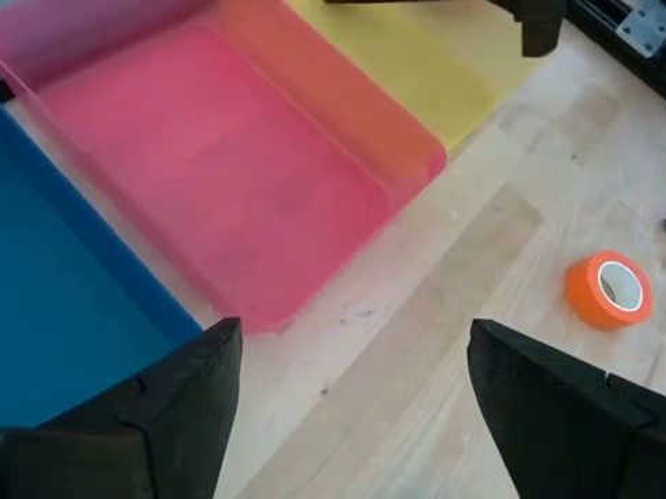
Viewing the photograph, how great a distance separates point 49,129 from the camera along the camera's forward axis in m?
0.258

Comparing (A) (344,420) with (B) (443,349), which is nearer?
(A) (344,420)

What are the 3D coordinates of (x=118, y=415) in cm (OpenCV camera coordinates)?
(-3.0, 2.3, 6.0)

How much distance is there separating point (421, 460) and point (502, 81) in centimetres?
36.1

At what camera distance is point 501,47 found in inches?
17.22

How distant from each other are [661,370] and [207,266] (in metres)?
0.373

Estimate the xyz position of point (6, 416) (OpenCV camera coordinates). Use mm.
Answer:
(-179, 92, 234)

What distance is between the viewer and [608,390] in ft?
0.232

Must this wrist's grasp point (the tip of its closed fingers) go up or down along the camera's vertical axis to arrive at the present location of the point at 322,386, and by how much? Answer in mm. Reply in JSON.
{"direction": "down", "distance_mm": 69}

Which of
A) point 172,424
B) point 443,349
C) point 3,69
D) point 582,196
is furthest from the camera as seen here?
point 582,196

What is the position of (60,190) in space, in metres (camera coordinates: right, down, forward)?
(-0.156, -0.034, 0.249)

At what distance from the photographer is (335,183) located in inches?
14.21

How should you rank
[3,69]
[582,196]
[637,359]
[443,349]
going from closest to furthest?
1. [3,69]
2. [443,349]
3. [637,359]
4. [582,196]

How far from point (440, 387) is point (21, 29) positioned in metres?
0.363

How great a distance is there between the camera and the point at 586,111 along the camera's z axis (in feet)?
1.627

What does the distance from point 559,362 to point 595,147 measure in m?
0.473

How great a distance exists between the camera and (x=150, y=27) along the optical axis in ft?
1.168

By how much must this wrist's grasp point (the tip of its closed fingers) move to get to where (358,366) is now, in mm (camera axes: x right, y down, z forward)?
(13, 59, 195)

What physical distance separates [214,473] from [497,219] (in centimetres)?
35.8

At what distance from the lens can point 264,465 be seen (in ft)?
0.861

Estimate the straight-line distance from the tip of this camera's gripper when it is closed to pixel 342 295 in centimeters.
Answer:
21.4

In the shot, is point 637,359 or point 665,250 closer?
point 637,359

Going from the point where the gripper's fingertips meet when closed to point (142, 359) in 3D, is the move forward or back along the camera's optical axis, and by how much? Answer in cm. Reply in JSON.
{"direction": "forward", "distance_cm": 15.6}

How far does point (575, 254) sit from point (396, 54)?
25.1cm

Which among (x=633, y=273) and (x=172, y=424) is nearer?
(x=172, y=424)

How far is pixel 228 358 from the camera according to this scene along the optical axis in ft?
0.300

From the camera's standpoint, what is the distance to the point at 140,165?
318 millimetres
